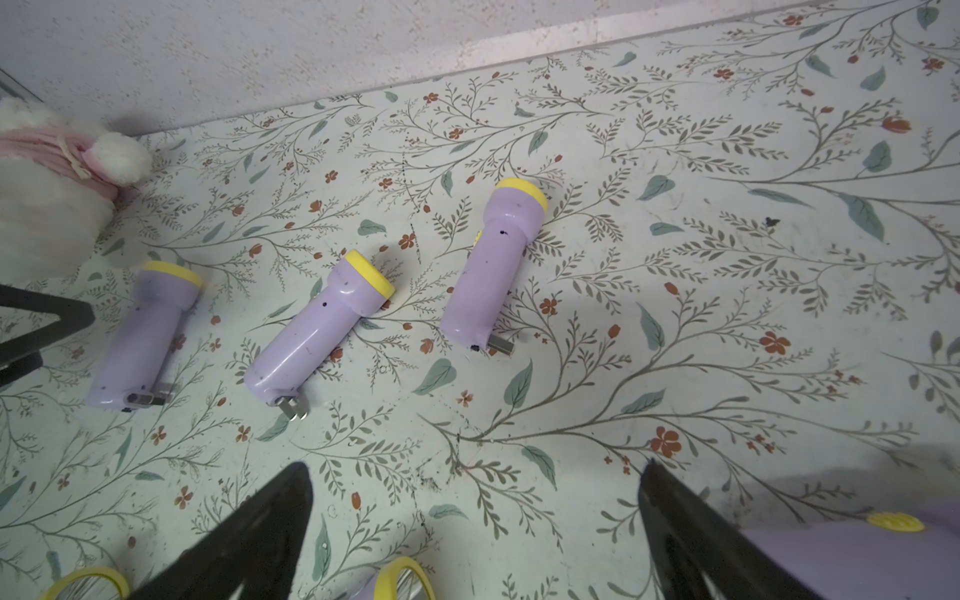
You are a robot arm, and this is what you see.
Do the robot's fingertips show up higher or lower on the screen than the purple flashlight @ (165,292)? The robot's fingertips are lower in the photo.
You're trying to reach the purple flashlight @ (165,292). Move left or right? Left, no doubt.
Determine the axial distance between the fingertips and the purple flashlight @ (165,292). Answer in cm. Estimated 21.0 cm.
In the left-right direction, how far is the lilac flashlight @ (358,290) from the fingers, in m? It's 0.090 m to the left.
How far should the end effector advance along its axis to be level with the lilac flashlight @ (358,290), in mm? That'd be 162 mm.
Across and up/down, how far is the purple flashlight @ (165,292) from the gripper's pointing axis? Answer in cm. You'd move 28.8 cm to the left and 4.8 cm down.
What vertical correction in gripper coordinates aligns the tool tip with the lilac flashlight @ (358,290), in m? The up/down move of the end effector in its own frame that lines it up with the lilac flashlight @ (358,290) is 0.022 m down.
